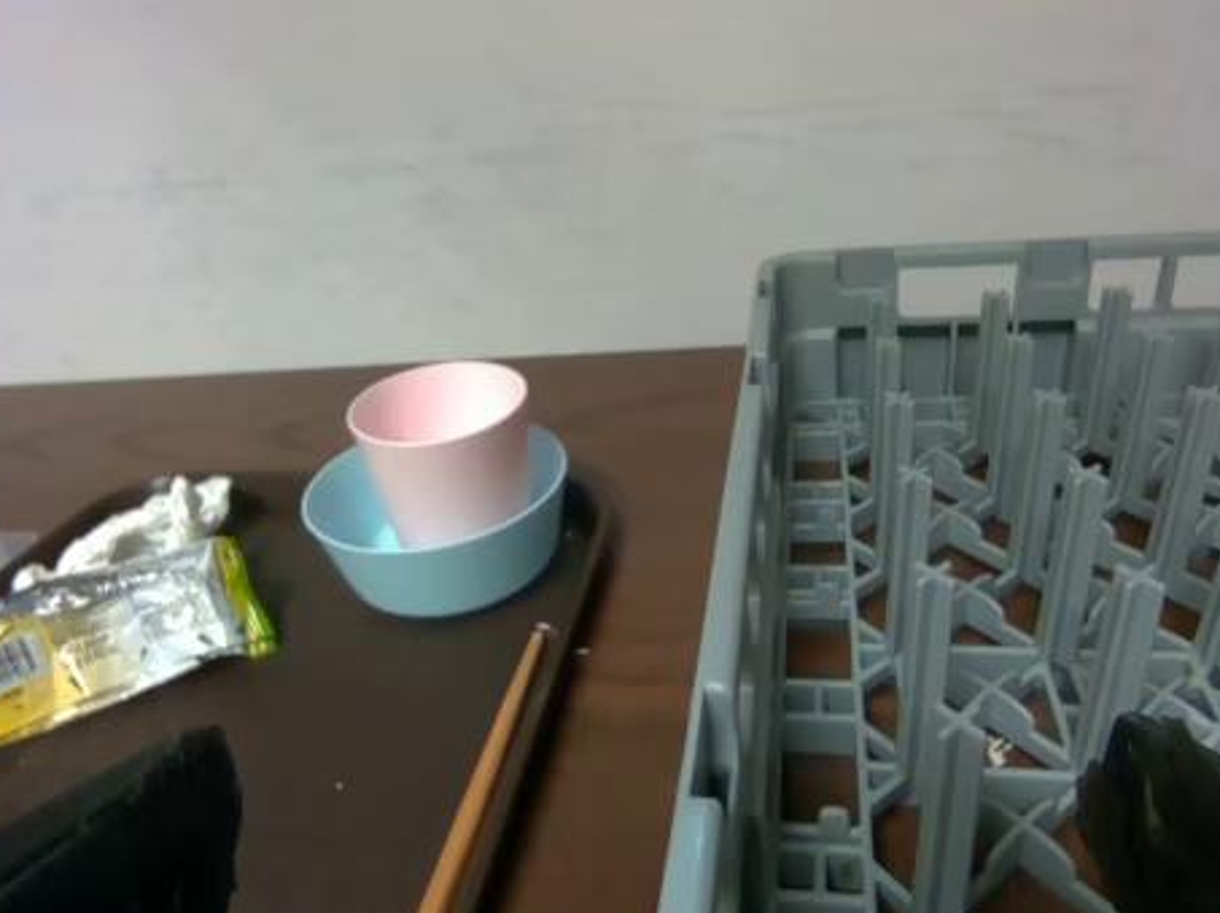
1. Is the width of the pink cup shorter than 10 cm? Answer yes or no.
Yes.
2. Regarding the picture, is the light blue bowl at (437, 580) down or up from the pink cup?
Down.
